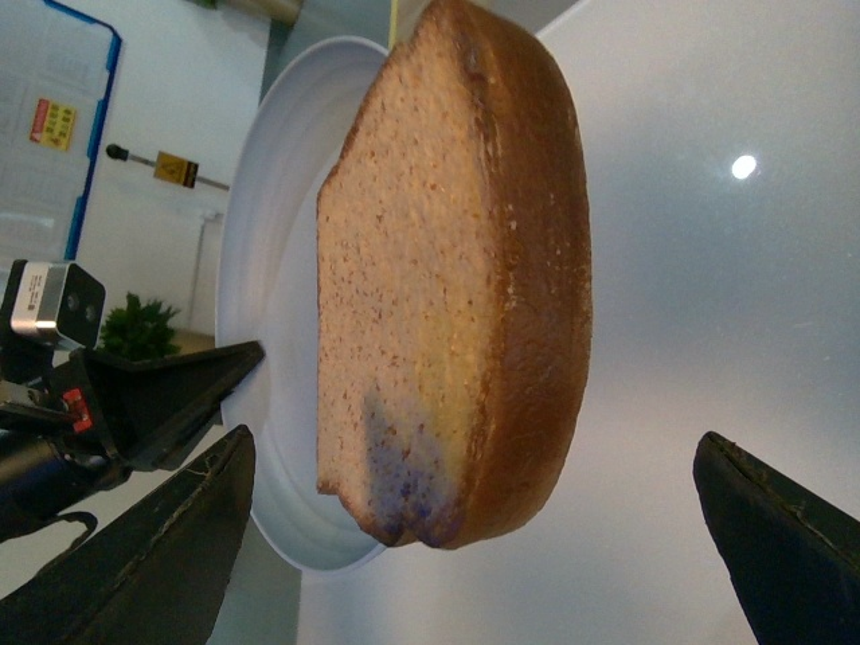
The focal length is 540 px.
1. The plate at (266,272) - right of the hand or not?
nope
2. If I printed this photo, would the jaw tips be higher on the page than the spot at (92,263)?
nope
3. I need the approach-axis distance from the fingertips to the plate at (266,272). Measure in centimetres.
19.7cm
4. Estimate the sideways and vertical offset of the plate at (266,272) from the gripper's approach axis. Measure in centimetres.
left: 10.0cm and down: 5.2cm
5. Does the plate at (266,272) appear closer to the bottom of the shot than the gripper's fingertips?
nope
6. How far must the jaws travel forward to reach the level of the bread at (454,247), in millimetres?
14mm
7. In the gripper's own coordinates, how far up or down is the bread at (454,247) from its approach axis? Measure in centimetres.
up: 3.4cm
